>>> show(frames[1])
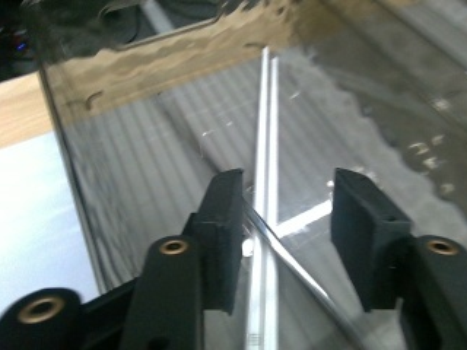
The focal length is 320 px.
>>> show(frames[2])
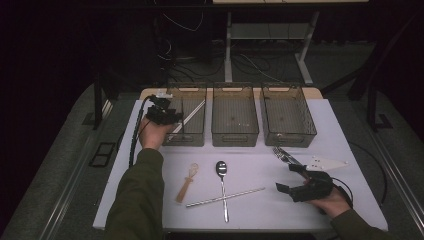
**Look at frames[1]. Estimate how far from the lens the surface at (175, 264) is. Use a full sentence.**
Looking through the camera, the surface at (175, 264) is about 6.6 centimeters away.

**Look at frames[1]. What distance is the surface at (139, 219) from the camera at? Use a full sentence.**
Looking through the camera, the surface at (139, 219) is about 19.3 centimeters away.

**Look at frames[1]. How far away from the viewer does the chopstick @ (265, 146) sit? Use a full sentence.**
Seen from the camera, the chopstick @ (265, 146) lies at a depth of 21.4 centimeters.

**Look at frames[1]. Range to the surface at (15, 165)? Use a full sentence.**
The z-distance from the camera to the surface at (15, 165) is 21.6 centimeters.

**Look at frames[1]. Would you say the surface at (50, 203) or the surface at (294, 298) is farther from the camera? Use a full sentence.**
Between the surface at (50, 203) and the surface at (294, 298), the object deeper in the scene is the surface at (50, 203).

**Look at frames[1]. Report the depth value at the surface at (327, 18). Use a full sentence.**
Relative to the camera, the surface at (327, 18) sits at a depth of 20.2 centimeters.

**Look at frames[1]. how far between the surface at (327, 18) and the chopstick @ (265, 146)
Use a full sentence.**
The vector from the surface at (327, 18) to the chopstick @ (265, 146) has a length of 9.3 centimeters.

